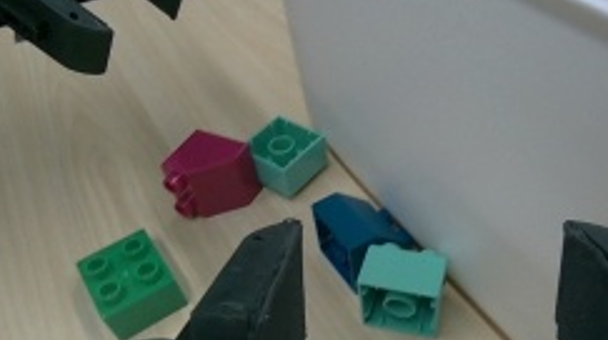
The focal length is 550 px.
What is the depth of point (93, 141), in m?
0.32
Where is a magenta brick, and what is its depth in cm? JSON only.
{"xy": [213, 183], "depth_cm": 25.9}
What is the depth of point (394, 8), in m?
0.16
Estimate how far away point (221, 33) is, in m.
0.39
